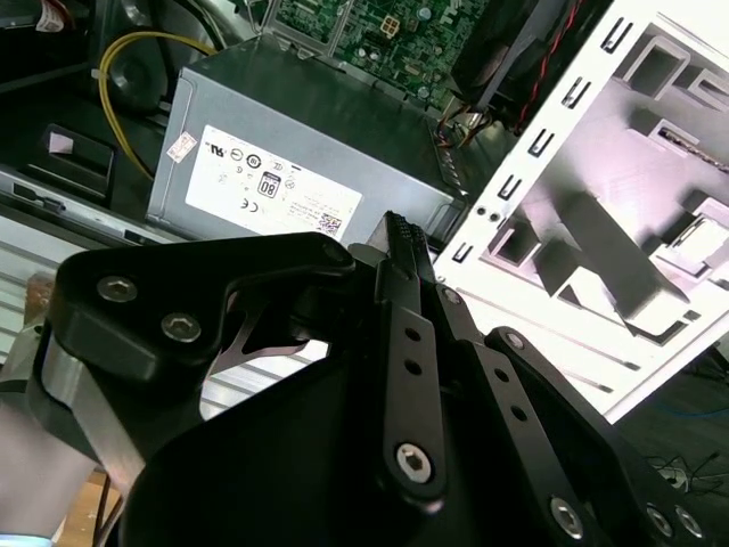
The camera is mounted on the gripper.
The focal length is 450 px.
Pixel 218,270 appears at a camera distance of 9 cm.
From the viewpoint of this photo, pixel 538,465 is 7 cm away.
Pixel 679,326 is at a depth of 39 cm.
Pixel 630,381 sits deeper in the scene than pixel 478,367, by 40 cm.
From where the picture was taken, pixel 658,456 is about 186 cm away.
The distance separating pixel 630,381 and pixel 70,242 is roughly 53 cm.
